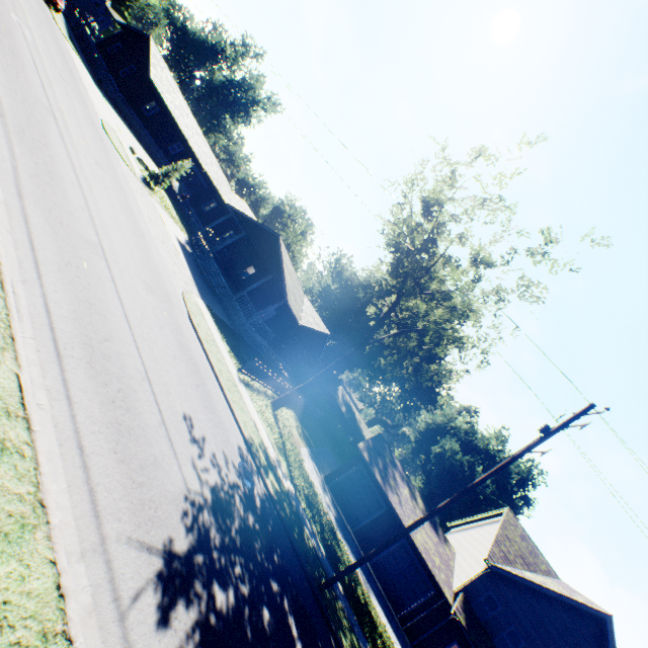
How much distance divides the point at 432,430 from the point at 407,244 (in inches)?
1806

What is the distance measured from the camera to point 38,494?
417cm

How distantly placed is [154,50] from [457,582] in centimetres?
5499

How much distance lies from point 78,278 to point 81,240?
206 centimetres

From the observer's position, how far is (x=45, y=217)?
27.2 ft

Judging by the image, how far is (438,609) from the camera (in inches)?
819

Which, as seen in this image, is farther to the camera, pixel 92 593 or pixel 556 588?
pixel 556 588

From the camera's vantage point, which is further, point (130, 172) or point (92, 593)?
point (130, 172)

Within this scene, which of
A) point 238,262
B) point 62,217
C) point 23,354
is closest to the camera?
point 23,354

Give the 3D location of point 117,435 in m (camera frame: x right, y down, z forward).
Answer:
(-4.01, 2.18, 6.30)

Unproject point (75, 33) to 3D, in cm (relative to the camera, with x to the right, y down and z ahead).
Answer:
(-2484, -2899, 3238)

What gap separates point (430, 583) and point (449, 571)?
2042 mm

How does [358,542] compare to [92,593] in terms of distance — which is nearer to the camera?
[92,593]

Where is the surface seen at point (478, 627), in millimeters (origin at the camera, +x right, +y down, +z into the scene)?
(9501, 18660, 19938)

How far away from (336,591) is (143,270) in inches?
580

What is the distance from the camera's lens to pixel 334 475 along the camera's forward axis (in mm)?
24344

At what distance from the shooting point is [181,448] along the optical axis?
820 cm

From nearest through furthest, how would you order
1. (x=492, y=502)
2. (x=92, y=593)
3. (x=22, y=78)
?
(x=92, y=593), (x=22, y=78), (x=492, y=502)

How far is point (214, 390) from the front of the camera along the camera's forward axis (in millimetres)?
12844

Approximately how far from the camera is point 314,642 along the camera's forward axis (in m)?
8.98

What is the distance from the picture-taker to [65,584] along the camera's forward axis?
3.87 meters

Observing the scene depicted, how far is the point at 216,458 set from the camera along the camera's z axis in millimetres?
9664

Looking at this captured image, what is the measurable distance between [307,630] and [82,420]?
844 centimetres
